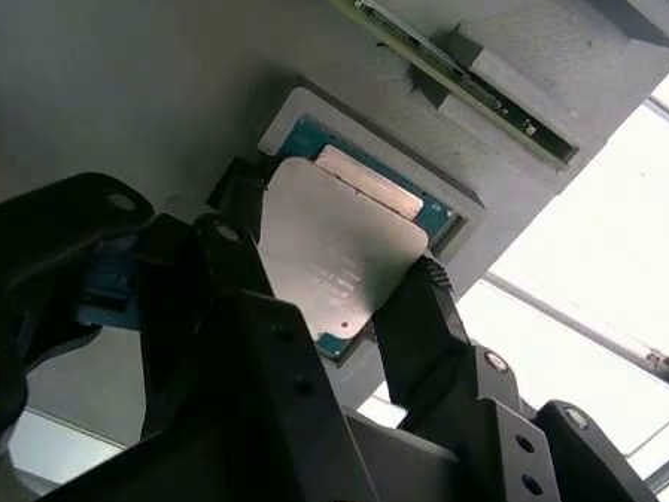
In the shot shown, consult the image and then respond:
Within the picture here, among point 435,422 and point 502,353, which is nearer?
point 435,422

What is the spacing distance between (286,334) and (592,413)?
0.157 metres

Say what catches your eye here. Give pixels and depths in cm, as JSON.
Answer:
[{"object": "cpu", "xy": [331, 251], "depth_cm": 14.9}]

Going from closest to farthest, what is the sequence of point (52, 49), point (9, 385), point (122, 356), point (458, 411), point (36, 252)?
point (9, 385) → point (36, 252) → point (458, 411) → point (52, 49) → point (122, 356)

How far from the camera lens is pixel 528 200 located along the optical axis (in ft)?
0.527

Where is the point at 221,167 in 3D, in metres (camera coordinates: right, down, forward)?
(-0.029, -0.022, 0.152)

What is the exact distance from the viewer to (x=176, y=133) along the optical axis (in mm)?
148

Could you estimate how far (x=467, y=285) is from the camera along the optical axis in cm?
17.2

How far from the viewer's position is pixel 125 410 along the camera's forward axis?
0.615 ft

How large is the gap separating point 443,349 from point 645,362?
106 mm

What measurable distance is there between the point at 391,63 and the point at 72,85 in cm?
7.7

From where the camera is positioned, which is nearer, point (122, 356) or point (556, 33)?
point (556, 33)

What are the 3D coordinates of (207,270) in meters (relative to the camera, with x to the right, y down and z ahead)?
(-0.022, 0.003, 0.100)

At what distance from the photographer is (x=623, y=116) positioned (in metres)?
0.152

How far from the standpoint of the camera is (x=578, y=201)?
0.170 metres

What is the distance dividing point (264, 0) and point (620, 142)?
0.100 m

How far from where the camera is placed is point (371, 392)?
191mm

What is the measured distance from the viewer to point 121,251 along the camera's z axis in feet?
0.335
